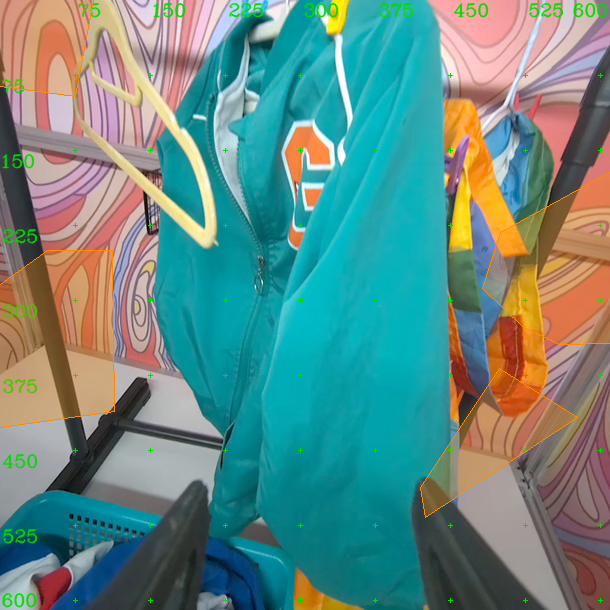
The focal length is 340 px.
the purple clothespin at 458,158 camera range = 23cm
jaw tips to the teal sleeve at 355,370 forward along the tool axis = 10cm
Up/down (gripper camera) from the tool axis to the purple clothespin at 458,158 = Up
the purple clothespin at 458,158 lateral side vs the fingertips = Right
